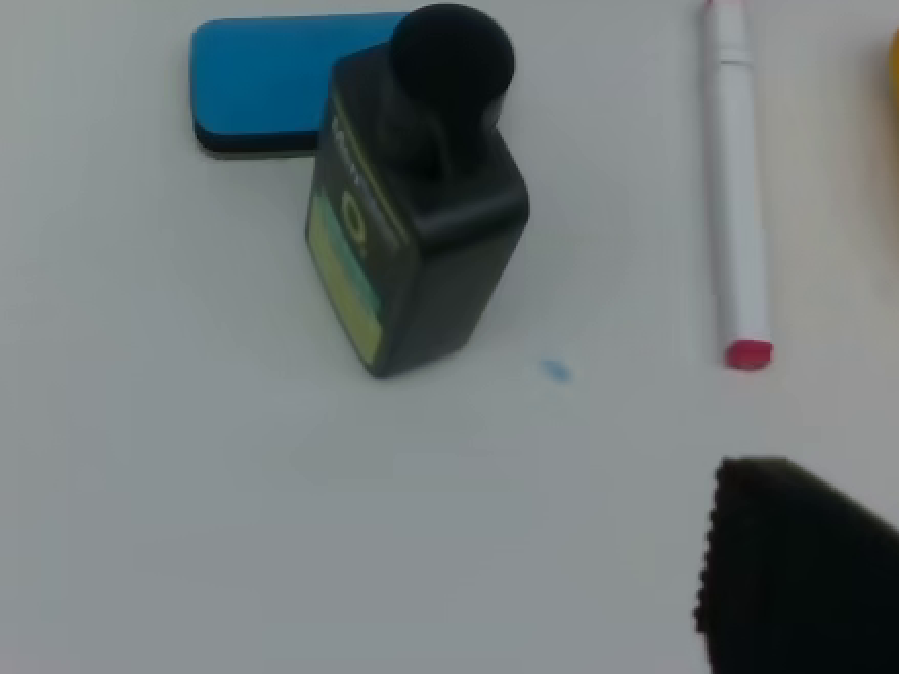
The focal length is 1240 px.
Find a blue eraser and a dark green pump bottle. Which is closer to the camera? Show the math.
Blue eraser: pixel (259, 72), depth ≈ 43.9 cm
Dark green pump bottle: pixel (418, 207), depth ≈ 32.1 cm
Comparison: 32.1 < 43.9
Closer: dark green pump bottle
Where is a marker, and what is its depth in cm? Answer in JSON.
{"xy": [728, 58], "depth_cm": 46.1}
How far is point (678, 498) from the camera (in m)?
0.396
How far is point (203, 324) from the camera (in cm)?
41.1
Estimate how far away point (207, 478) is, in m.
0.388
